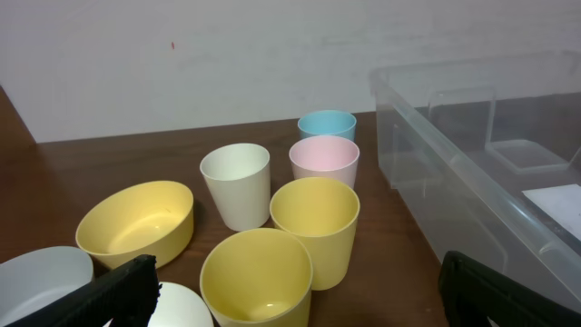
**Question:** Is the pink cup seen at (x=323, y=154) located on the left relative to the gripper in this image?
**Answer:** nope

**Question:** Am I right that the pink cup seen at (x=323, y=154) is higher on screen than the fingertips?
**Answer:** yep

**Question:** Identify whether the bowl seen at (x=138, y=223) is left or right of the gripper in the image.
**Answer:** left

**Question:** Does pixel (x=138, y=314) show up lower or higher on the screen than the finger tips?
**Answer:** lower

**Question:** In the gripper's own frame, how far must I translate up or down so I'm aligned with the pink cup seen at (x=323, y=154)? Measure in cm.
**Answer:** down by 7.4 cm

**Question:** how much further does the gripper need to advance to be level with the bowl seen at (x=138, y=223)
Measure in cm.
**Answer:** 22.8 cm

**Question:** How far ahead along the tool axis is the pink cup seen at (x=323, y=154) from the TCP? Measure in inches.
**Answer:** 10.0 in

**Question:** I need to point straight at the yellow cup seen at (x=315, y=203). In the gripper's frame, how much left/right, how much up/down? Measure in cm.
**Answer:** right by 2.3 cm; down by 9.1 cm

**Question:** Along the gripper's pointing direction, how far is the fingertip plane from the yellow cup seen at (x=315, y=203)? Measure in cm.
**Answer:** 17.5 cm

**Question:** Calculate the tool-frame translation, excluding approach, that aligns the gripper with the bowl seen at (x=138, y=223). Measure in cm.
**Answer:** left by 19.5 cm; down by 15.8 cm

